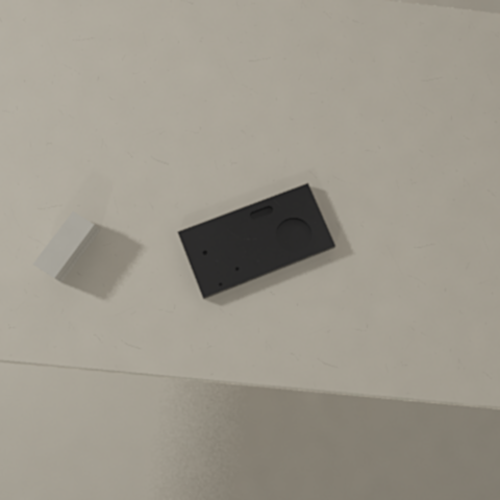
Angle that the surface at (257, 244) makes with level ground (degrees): 0
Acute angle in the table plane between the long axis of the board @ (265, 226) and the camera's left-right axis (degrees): 21
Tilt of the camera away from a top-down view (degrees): 14
